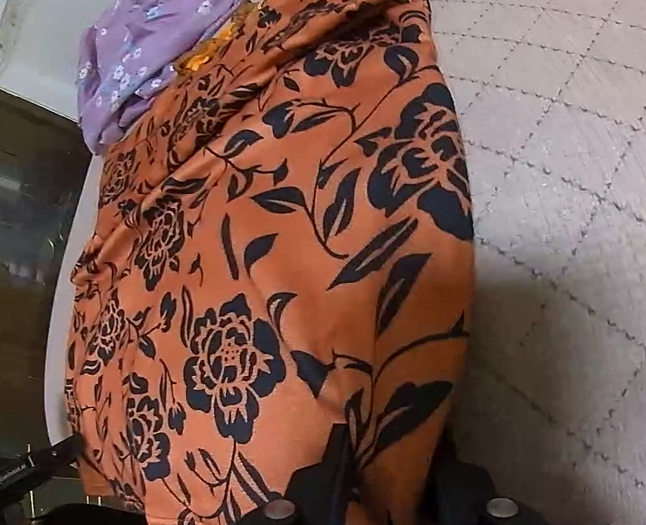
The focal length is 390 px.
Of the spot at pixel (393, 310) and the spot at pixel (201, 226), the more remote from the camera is the spot at pixel (201, 226).
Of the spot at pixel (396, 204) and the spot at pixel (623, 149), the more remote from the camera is the spot at pixel (396, 204).
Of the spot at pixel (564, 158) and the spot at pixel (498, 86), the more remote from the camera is the spot at pixel (498, 86).
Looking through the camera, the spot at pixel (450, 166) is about 5.1 inches away.
